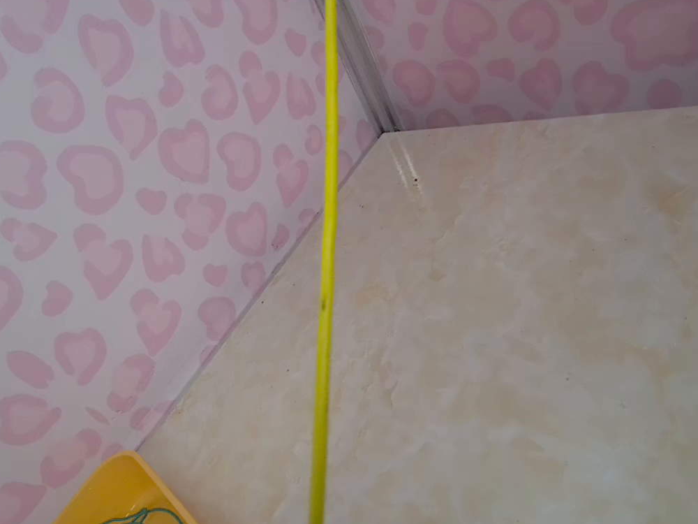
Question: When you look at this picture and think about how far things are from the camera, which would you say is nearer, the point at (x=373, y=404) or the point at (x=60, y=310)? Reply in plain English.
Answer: Of the point at (x=60, y=310) and the point at (x=373, y=404), the one nearer the lens is the point at (x=373, y=404).

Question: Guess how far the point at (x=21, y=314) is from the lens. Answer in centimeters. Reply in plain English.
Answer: Along the camera's viewing axis, the point at (x=21, y=314) is 47.9 cm out.

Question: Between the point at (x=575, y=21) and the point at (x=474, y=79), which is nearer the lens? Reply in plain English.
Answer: Between the point at (x=474, y=79) and the point at (x=575, y=21), the one closer to the camera is the point at (x=575, y=21).

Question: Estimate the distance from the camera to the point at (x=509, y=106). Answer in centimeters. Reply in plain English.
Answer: The distance between the lens and the point at (x=509, y=106) is 69.9 cm.

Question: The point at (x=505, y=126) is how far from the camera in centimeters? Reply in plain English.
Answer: The distance between the lens and the point at (x=505, y=126) is 63.9 cm.

